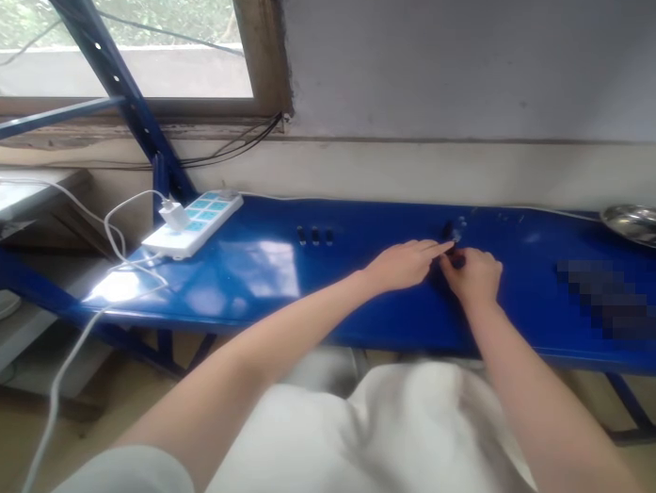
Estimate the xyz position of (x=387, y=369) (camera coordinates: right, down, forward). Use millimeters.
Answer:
(76, 201, 395)

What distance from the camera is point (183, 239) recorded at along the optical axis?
0.546m

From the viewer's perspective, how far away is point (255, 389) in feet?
0.904

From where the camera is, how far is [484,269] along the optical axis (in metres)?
0.427

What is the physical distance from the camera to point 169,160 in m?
0.620

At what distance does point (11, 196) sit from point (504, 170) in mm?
1033

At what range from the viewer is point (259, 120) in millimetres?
561

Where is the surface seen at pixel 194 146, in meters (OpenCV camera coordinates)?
(-0.291, -0.289, 0.616)

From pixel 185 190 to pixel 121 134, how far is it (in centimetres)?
20.1

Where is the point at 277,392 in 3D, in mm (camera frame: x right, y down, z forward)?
(-69, 264, 441)

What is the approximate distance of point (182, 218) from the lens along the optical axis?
1.856ft

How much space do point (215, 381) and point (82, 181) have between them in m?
0.813

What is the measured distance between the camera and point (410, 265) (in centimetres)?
39.8

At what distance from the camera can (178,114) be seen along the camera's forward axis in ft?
1.879

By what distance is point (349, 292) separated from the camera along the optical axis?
363mm
